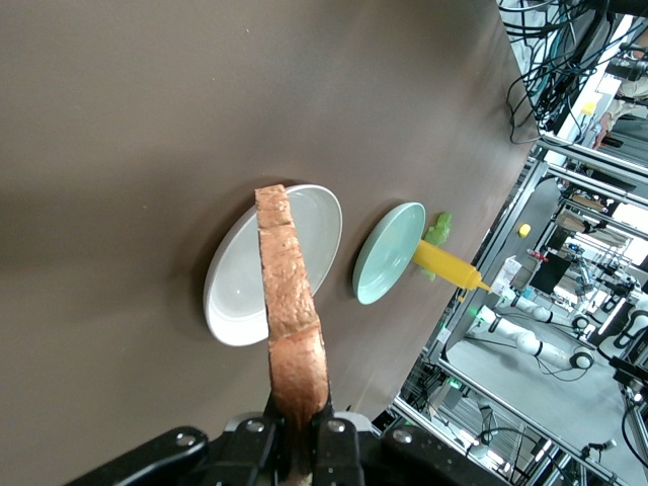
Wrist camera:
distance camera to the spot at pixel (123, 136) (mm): 250
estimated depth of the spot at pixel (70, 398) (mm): 319
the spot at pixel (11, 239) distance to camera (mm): 229
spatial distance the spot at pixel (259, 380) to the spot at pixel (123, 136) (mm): 419
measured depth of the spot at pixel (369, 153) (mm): 501
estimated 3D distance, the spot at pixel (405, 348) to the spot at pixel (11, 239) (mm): 1230
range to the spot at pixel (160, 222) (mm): 305
